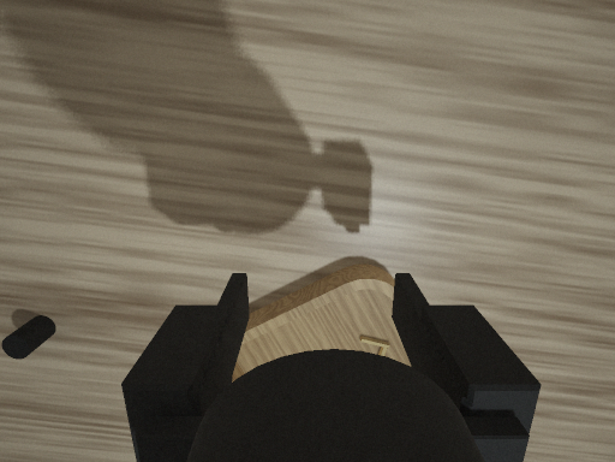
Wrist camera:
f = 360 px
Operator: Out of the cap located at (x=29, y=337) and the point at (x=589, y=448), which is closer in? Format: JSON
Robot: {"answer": "cap located at (x=29, y=337)"}
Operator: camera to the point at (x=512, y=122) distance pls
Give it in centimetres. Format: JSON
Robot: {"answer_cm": 19.7}
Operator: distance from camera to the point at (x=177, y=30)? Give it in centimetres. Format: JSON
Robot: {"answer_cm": 18.5}
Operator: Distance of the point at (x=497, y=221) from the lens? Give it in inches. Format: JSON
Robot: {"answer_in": 8.4}
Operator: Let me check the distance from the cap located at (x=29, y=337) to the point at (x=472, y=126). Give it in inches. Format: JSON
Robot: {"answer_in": 11.2}
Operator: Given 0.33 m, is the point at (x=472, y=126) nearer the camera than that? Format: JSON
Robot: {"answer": true}
